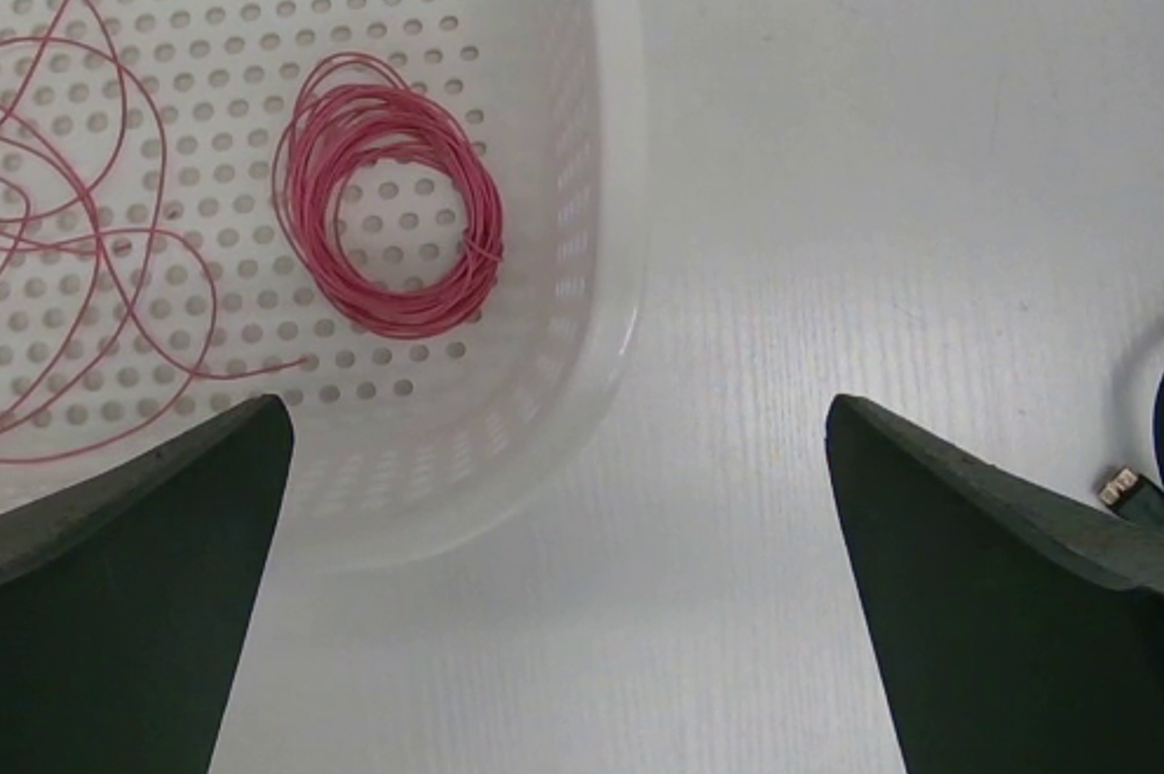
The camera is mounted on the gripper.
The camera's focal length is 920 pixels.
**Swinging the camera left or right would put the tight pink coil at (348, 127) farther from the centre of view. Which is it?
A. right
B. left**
A.

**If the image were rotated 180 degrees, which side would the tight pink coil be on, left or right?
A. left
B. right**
B.

